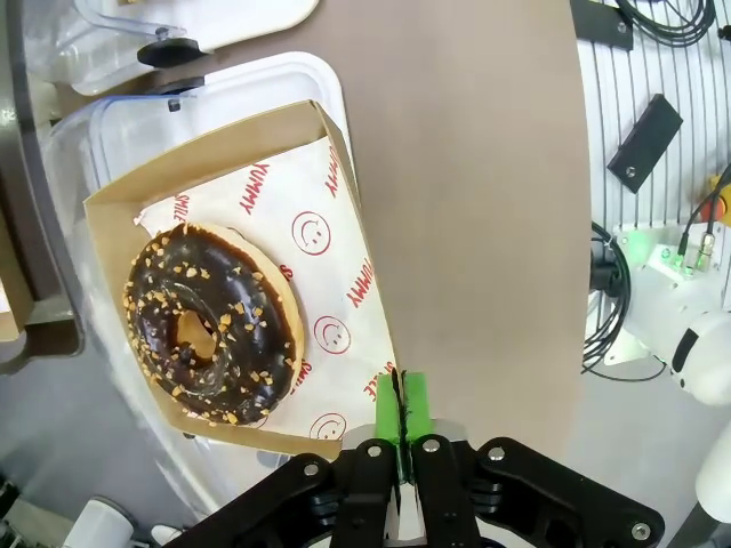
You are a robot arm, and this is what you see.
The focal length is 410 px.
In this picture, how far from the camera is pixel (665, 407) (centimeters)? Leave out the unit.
134.3
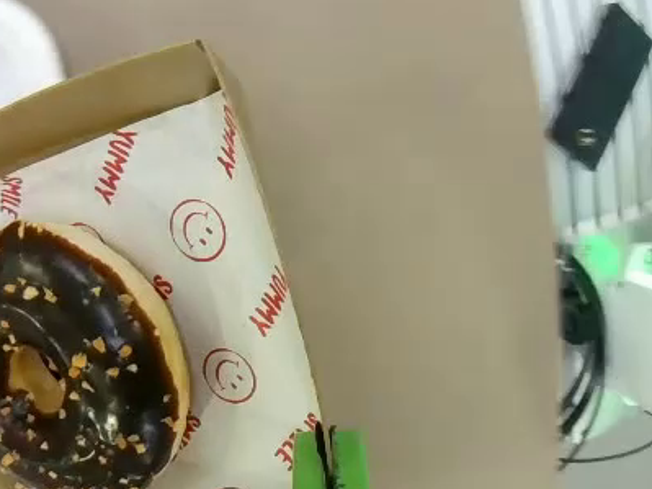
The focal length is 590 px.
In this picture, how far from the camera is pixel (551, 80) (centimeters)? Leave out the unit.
48.4
